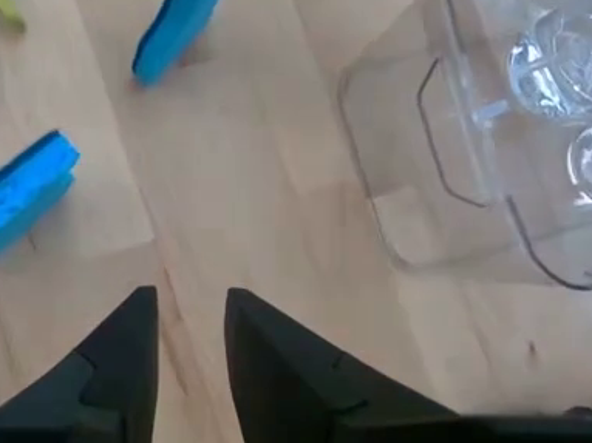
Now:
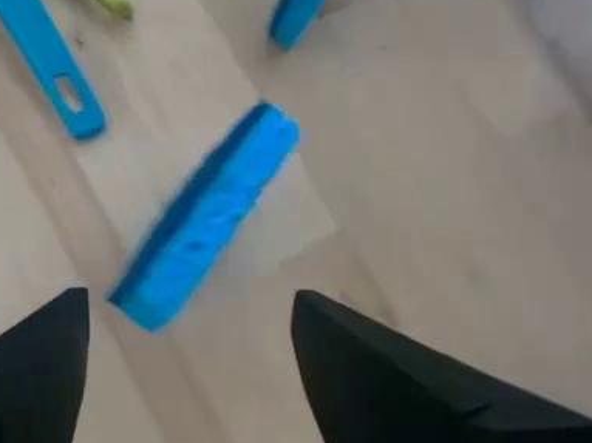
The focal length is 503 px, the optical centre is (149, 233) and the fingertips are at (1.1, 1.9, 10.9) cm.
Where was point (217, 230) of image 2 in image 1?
out of view
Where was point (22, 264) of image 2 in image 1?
out of view
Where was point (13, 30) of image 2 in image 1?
out of view
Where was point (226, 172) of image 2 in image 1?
[16, 174]
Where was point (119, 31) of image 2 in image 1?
[12, 38]
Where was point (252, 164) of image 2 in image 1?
[35, 174]
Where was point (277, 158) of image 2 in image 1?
[56, 174]
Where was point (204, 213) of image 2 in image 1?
out of view
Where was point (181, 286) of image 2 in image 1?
out of view
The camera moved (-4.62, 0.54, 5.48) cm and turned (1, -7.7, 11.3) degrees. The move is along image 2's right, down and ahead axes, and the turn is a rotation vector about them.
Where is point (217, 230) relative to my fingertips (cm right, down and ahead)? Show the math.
Same point in image 1: out of view, so can't triangulate
Depth ≈ 12.8 cm
Right of the camera = (x - centre x) × depth / focal length = (217 - 149) × 12.8 / 503 = 1.7 cm
Down from the camera = (y - centre y) × depth / focal length = (230 - 233) × 12.8 / 503 = -0.1 cm
Offset = (right, down, depth) - fingertips = (1.7, -0.1, 12.8) - (1.1, 1.9, 10.9) = (0.6, -2.0, 1.9) cm
Would the fingertips close on that exact spot? no
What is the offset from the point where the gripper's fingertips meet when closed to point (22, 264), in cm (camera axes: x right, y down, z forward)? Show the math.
Same point in image 1: out of view, so can't triangulate
Depth ≈ 22.8 cm
Right of the camera = (x - centre x) × depth / focal length = (22 - 149) × 22.8 / 503 = -5.8 cm
Down from the camera = (y - centre y) × depth / focal length = (264 - 233) × 22.8 / 503 = 1.4 cm
Offset = (right, down, depth) - fingertips = (-5.8, 1.4, 22.8) - (1.1, 1.9, 10.9) = (-6.9, -0.5, 11.9) cm
Would the fingertips close on that exact spot? no
